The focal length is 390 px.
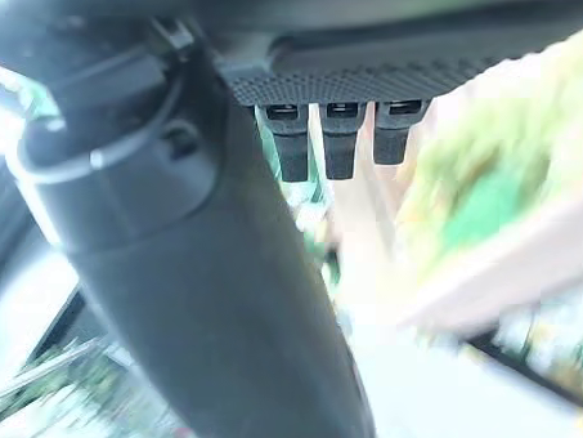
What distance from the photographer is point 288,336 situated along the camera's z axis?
0.071m

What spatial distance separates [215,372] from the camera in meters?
0.070

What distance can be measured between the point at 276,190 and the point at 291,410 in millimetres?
44

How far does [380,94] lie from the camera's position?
0.086 meters

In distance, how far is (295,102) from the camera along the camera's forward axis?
0.333ft

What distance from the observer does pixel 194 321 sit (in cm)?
6.4

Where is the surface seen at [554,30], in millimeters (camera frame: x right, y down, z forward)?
(34, -24, 50)

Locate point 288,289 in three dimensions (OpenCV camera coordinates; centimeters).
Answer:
(-0.1, 1.2, 6.9)

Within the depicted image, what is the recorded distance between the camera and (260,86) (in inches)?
3.35

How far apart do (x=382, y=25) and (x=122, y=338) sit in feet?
0.204

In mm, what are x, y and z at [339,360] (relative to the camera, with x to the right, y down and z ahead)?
(10, 30, 83)

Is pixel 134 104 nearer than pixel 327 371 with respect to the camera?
Yes

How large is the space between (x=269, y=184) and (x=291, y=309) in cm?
2.3

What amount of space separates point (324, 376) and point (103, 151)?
0.059 metres

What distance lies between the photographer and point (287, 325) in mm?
71

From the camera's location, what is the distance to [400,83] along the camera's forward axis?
0.254 feet

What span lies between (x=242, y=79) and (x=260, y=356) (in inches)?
2.12

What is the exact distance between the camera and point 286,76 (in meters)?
0.073

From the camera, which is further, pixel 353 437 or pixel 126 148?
pixel 353 437

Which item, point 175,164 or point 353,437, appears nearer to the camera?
point 175,164

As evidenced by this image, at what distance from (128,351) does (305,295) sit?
0.033 meters
